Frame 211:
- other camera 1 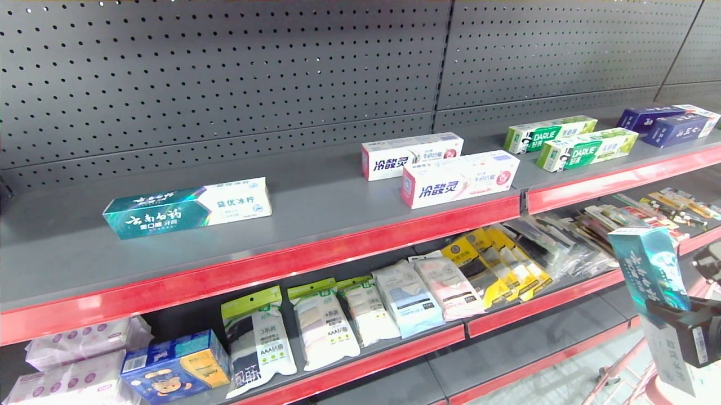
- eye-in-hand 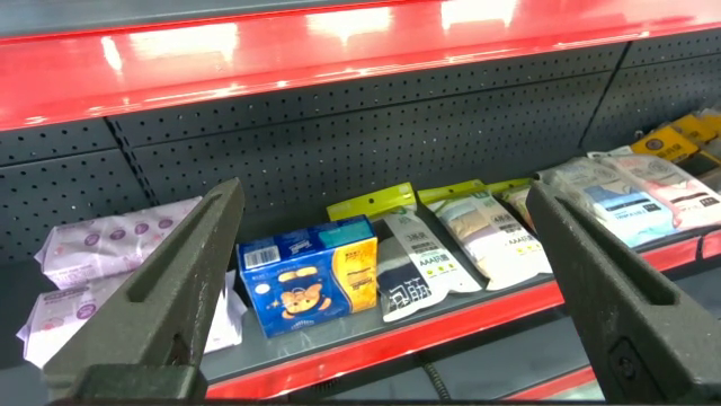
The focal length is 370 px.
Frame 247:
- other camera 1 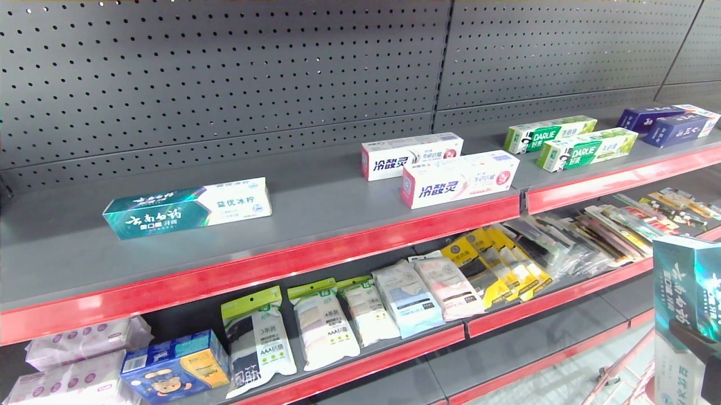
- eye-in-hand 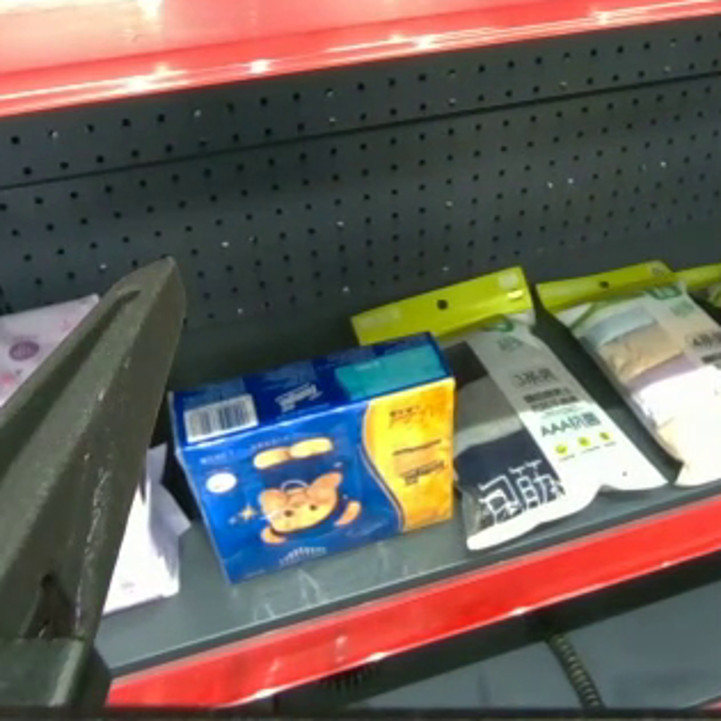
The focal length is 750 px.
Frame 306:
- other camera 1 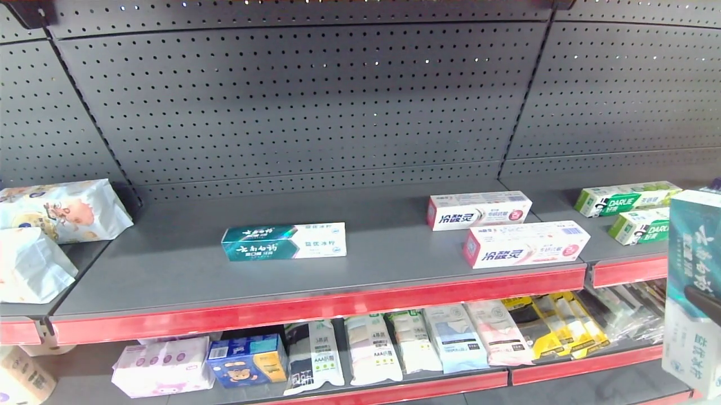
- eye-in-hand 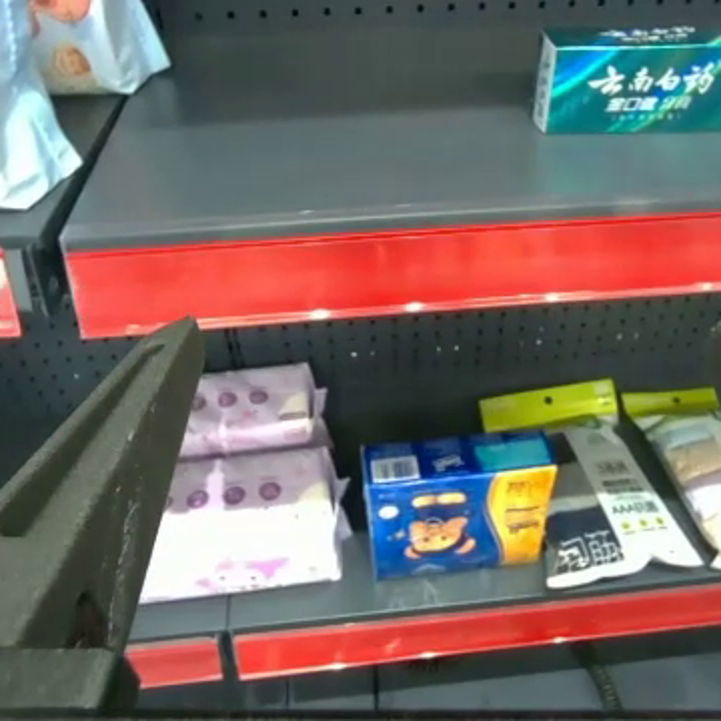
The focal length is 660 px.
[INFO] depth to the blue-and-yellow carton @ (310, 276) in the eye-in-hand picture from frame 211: 441mm
